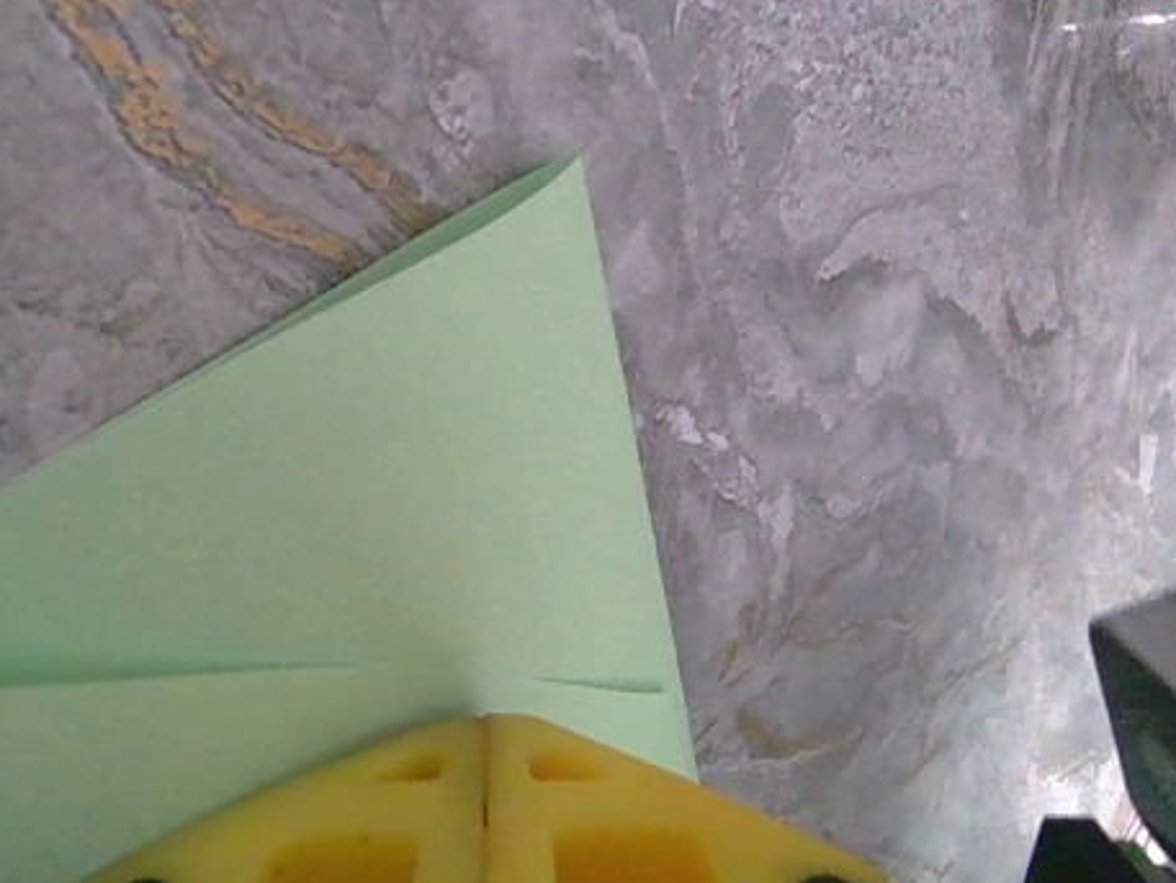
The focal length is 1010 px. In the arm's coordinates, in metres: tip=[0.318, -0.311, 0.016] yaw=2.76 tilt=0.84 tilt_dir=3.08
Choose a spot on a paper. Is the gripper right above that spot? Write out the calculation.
Paper: at (371, 523)
Spot straight below the gripper: (453, 762)
Offset right in the picture ≈ -0.012 m
Offset up in the picture ≈ 0.027 m
Picture right, in the arm's axes = (cos(yaw), sin(yaw)) = (cos(2.76), sin(2.76)) = (-0.928, 0.372)
Picture up, in the arm's axes = (-sin(yaw), cos(yaw)) = (-0.372, -0.928)
Move = offset right · picture right + offset up · picture up = -0.012 · (-0.928, 0.372) + 0.027 · (-0.372, -0.928) = (0.001, -0.030) m
New position = tip + move = (0.318, -0.311) + (0.001, -0.030) = (0.319, -0.341) m
Distance to move = √(0.001² + (-0.030)²) = 0.030 m
Lined up (within 0.02 m)? 0.030 ≥ 0.02, so no
